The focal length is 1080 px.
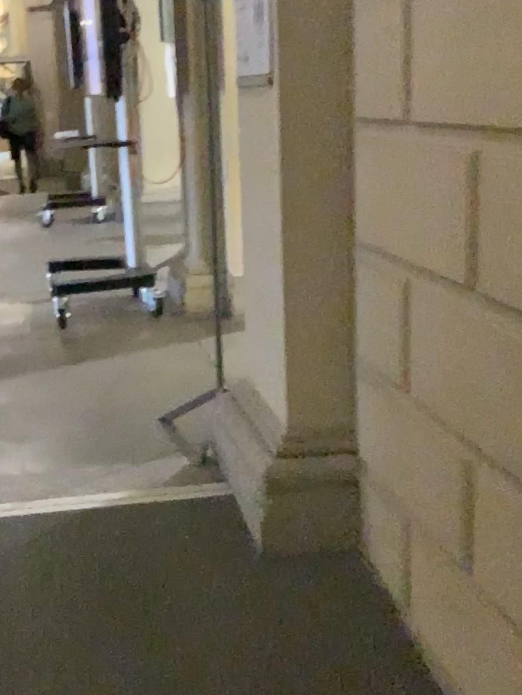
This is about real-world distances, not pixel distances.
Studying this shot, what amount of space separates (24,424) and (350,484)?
1.48m

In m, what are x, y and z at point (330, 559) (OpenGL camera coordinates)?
(0.17, -0.54, -2.75)

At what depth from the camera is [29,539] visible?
2.87 metres

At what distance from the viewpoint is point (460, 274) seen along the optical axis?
6.41 ft

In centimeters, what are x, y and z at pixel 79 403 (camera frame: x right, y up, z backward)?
(-68, -21, -399)

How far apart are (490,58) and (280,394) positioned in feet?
4.00

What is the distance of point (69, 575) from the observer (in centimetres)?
269

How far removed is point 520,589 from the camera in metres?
1.81

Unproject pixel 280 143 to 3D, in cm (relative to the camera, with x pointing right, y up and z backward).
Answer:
(5, 49, -259)

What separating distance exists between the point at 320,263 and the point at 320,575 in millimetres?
767

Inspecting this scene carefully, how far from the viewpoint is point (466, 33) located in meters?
1.82

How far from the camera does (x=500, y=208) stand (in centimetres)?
176

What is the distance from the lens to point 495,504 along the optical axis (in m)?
1.89

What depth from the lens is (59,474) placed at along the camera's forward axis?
3310 millimetres

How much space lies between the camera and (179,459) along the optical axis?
3.40m
